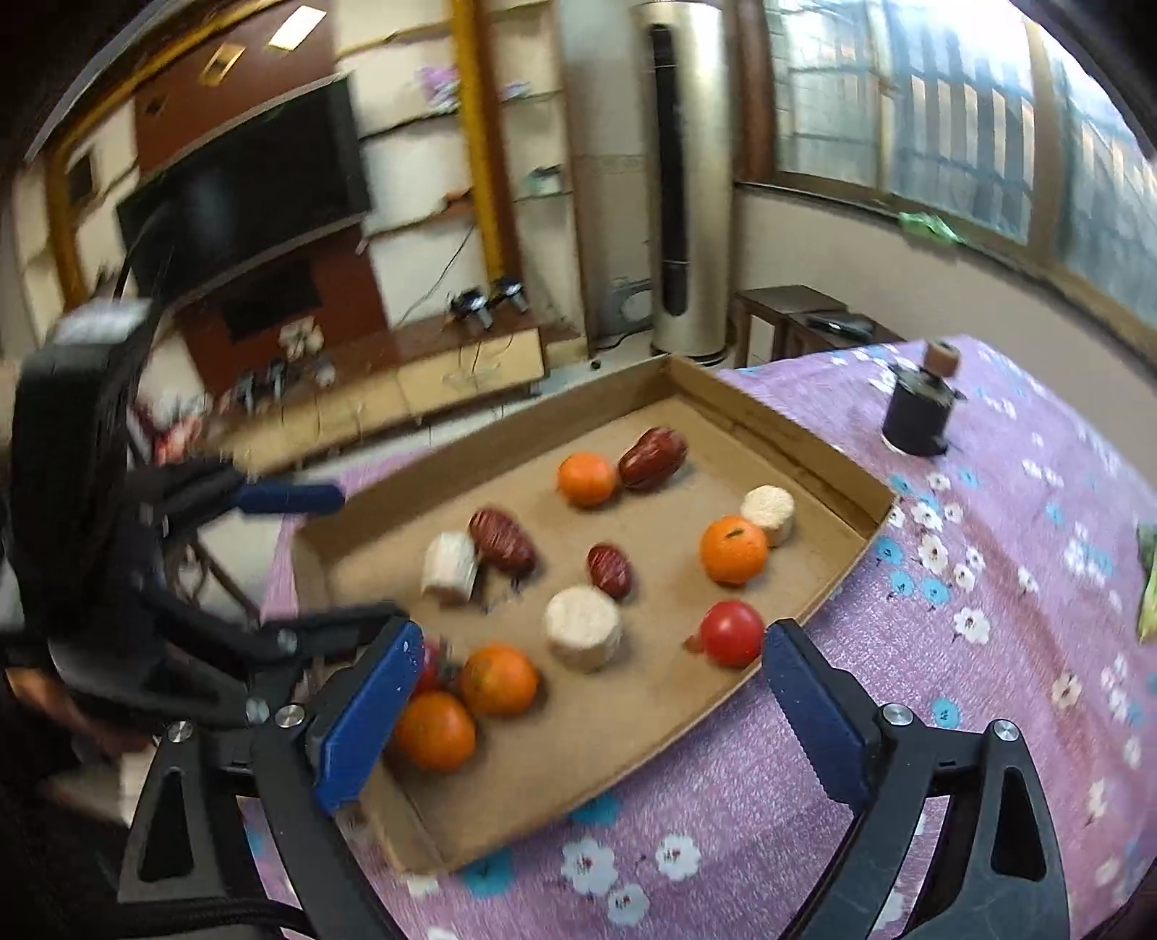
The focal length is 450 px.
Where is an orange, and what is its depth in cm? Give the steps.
Pixel: (732, 547)
Edge pixels: (704, 567), (763, 532)
Span in pixels = sqrt((763 - 704)^2 + (567 - 532)^2) = 69 px
True span: about 3.5 cm
Depth = focal length * true span / span in pixels = 450 * 3.5 / 69 = 22.8 cm
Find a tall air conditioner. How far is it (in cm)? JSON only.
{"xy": [680, 314], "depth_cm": 183.7}
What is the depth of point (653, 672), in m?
0.196
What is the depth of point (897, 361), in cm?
40.2
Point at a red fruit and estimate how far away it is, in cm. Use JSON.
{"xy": [732, 627], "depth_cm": 18.4}
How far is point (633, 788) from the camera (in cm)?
16.0
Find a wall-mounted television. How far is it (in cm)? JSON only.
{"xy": [279, 181], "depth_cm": 109.9}
